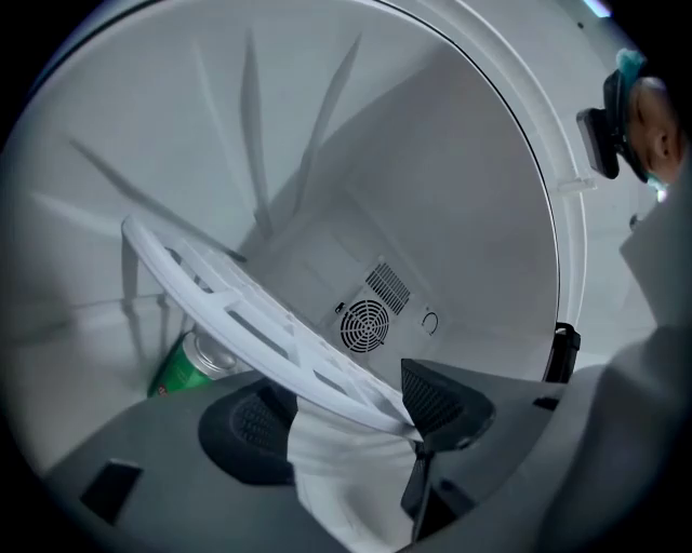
Which is further into the scene, the spot at (436, 348) or the spot at (361, 247)?
the spot at (436, 348)
Does the spot at (231, 240) fall at a range of less than 0.046 m from the camera?
no
At what distance from the camera does the spot at (480, 306) appear in metres?
0.220 m
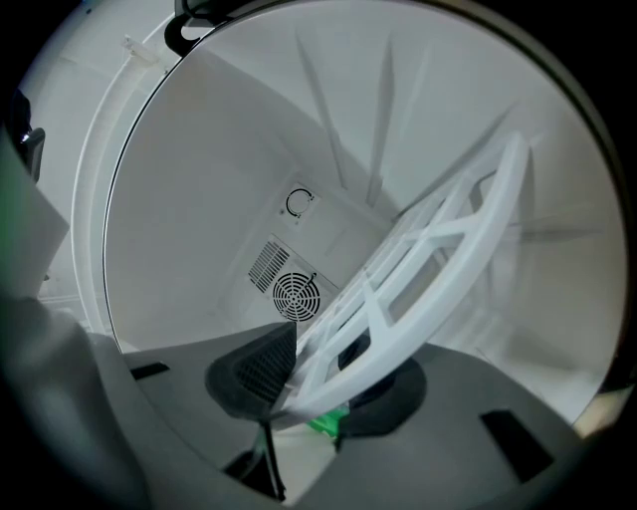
Which is further into the scene, the spot at (191, 160) or the spot at (261, 276)?
the spot at (261, 276)
Does the spot at (206, 210) fall at a range of less than 0.3 m from the camera?
yes
At what distance from the camera does the spot at (421, 181) appear in metres?
0.075 m
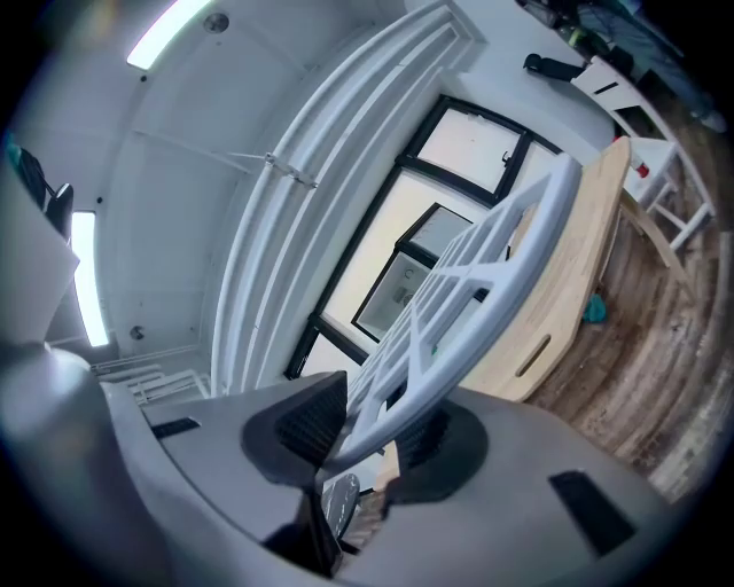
Which is further into the scene, the spot at (274, 231) or the spot at (376, 198)?
the spot at (376, 198)
Does the spot at (505, 177) fall at a range of less than 2 m from the camera?
yes
At what distance from the camera does the spot at (320, 326) appear in metres?
1.621 m
